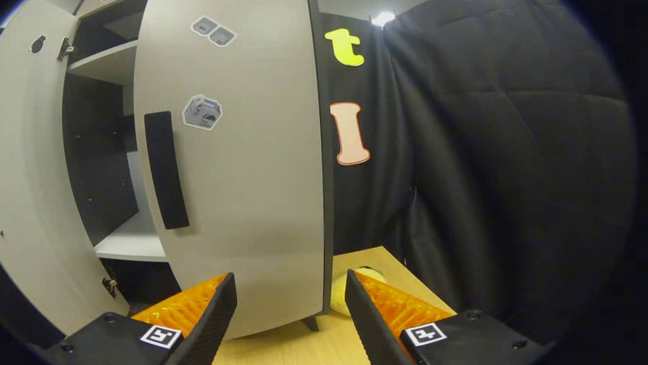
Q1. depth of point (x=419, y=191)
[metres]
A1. About 1.105 metres.

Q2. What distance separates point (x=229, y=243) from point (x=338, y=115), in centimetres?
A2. That's roughly 84.0 centimetres.

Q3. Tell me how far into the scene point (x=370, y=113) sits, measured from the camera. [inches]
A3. Its depth is about 43.0 inches.

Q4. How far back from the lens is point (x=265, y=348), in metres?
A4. It's roughly 0.436 metres from the lens.

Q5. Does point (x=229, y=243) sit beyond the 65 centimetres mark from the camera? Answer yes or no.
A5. No

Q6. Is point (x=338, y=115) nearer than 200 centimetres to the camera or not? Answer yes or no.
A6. Yes

